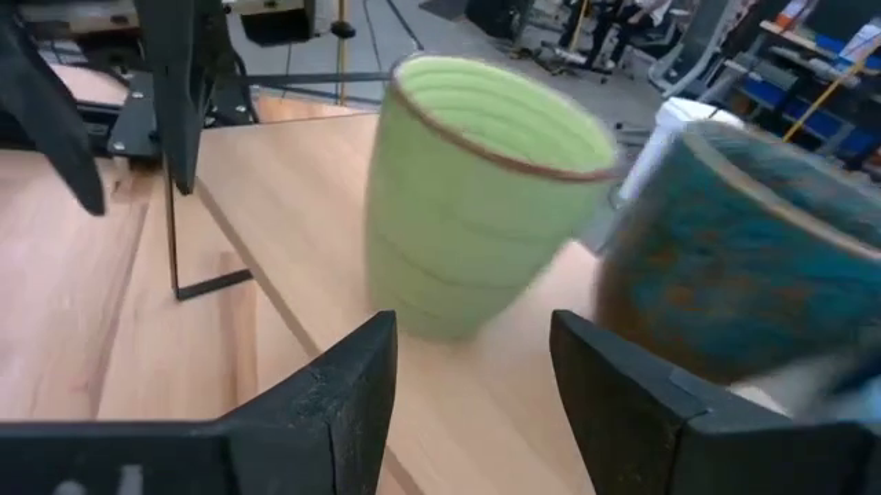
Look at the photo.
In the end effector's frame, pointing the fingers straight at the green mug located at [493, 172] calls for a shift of 1cm to the right and 3cm up.
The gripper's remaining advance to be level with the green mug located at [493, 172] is 4cm.
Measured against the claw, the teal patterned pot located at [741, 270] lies right.
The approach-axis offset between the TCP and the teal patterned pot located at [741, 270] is 5cm.
